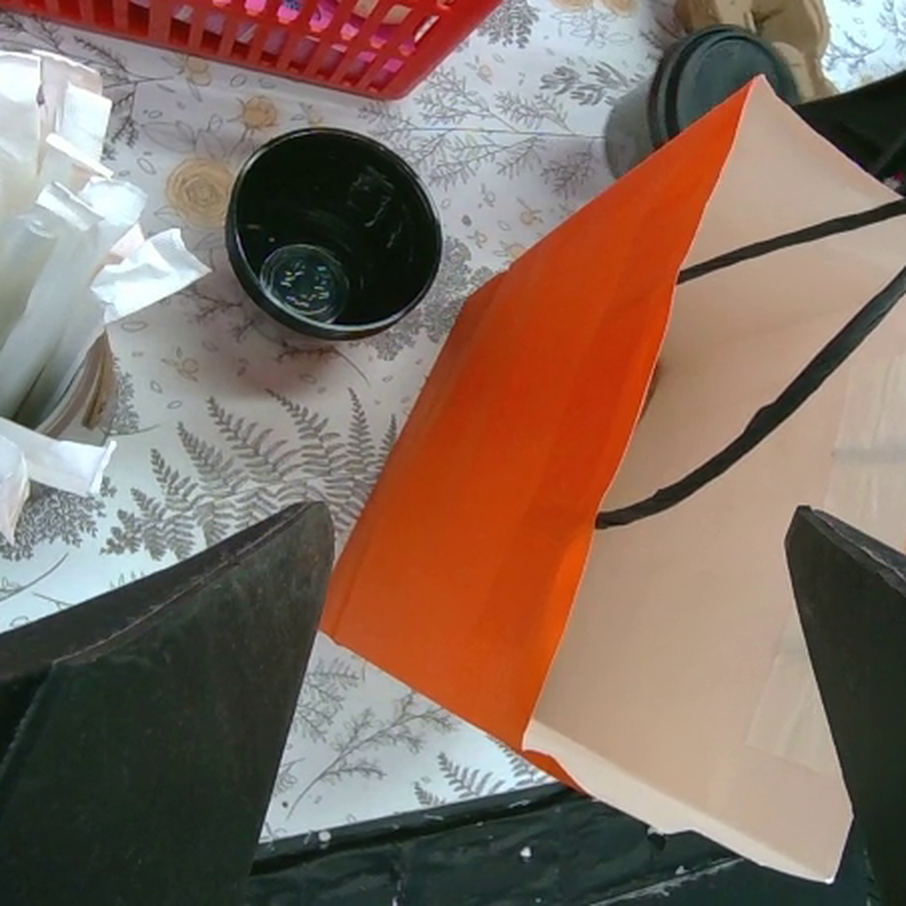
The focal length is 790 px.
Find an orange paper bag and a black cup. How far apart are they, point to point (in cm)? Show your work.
Orange paper bag: pixel (634, 654), depth ~ 34.6 cm
Black cup: pixel (331, 219), depth ~ 39.5 cm
Gap in the image plane ~ 25.3 cm
Depth gap = 39.5 - 34.6 = 4.9 cm
Total distance = sqrt(gap in the image plane**2 + depth gap**2) = sqrt(25.3**2 + 4.9**2) = 25.8 cm
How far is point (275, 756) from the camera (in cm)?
12.4
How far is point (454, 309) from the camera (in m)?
0.470
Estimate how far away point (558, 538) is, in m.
0.209
